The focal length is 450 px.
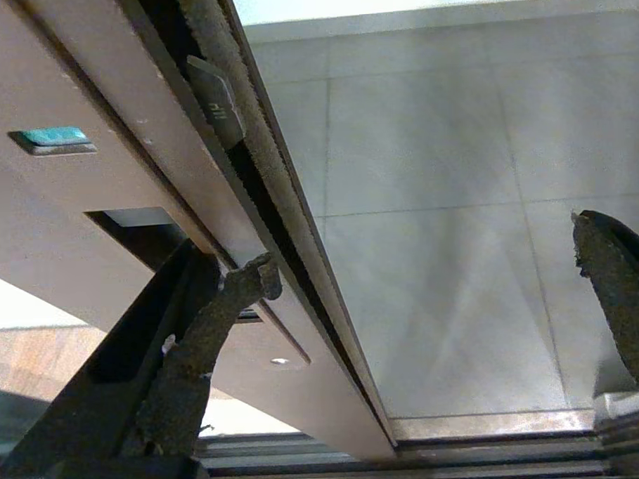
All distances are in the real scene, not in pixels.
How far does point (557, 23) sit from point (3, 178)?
1.83m

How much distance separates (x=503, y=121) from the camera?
4.594 feet

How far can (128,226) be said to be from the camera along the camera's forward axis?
21.2 centimetres

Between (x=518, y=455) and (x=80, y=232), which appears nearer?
(x=80, y=232)

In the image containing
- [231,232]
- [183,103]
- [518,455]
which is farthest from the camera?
[518,455]

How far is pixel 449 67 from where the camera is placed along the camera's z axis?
5.049 feet

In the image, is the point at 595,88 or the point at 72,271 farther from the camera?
the point at 595,88

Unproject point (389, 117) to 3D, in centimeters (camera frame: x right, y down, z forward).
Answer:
(23.6, -41.0, 150.4)

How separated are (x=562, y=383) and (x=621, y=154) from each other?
723 millimetres

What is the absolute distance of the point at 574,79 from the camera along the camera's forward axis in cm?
141.4

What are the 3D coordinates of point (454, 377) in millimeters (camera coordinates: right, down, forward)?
(344, 355, 1114)

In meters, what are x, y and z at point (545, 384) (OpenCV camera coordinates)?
(0.562, 0.364, 1.057)

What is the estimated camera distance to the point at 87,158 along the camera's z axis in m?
0.16

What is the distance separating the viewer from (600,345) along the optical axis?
1061 millimetres

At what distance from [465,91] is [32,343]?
154.6 centimetres

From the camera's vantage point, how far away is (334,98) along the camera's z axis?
158.4 cm

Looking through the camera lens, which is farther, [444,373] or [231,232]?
[444,373]

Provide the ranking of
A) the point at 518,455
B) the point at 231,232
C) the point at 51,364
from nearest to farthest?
1. the point at 231,232
2. the point at 518,455
3. the point at 51,364

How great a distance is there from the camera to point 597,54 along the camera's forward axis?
56.49 inches

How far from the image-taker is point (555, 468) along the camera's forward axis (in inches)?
36.17

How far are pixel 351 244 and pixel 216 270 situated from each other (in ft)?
3.72

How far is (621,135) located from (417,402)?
1.02 metres

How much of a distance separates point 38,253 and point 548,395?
114.2cm
